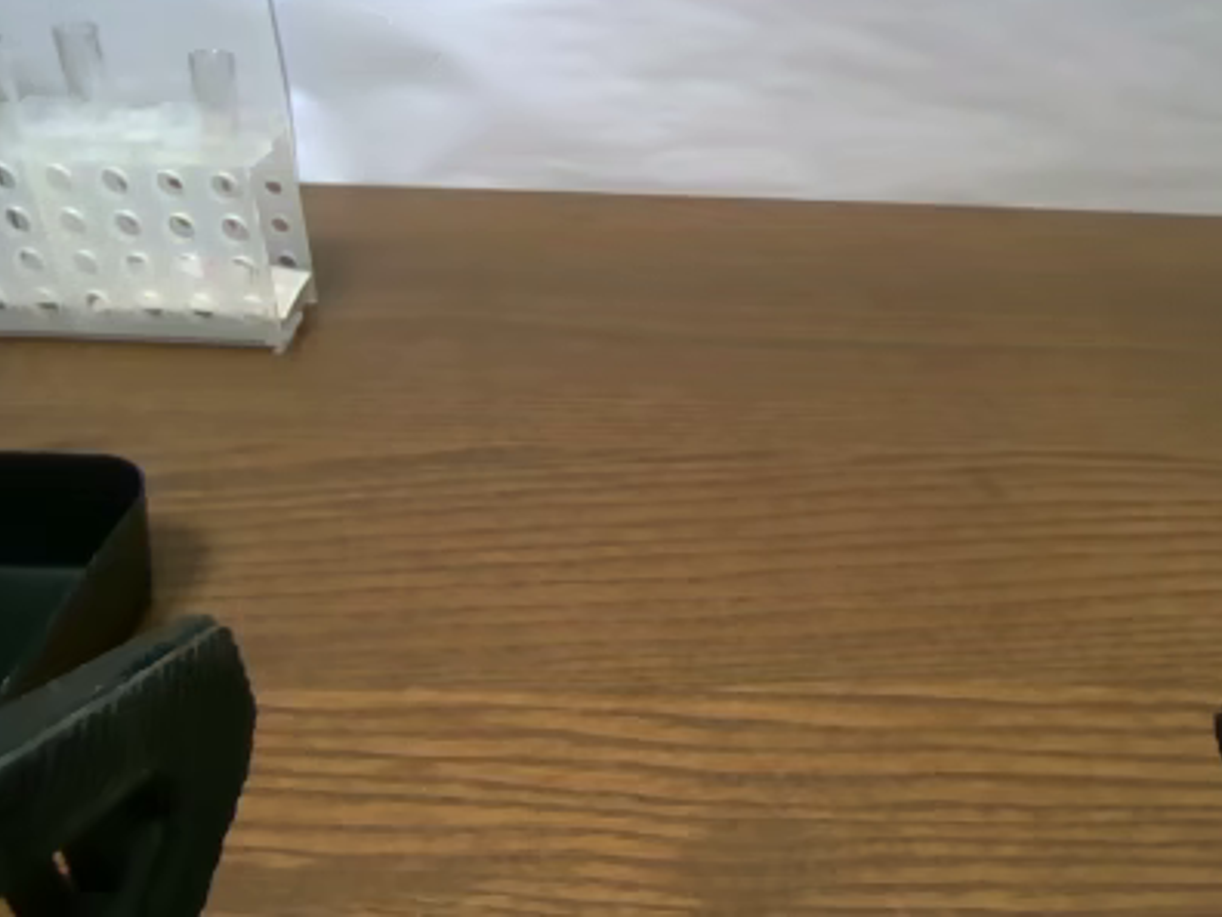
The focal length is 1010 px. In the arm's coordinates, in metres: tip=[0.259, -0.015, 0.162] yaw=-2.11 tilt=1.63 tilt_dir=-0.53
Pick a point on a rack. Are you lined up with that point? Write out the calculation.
Rack: at (60, 239)
Where the gripper would land if lowered straight down: below the picture
Error right in the picture ≈ -0.302 m
Error up in the picture ≈ 0.305 m
Picture right, in the arm's axes = (cos(yaw), sin(yaw)) = (cos(-2.11), sin(-2.11)) = (-0.513, -0.858)
Picture up, in the arm's axes = (-sin(yaw), cos(yaw)) = (0.858, -0.513)
Move = error right × picture right + error up × picture up = -0.302 × (-0.513, -0.858) + 0.305 × (0.858, -0.513) = (0.417, 0.103) m
New position = tip + move = (0.259, -0.015) + (0.417, 0.103) = (0.676, 0.088) m
Length of the move = √(0.417² + 0.103²) = 0.430 m
Lined up (within 0.02 m)? 0.430 ≥ 0.02, so no
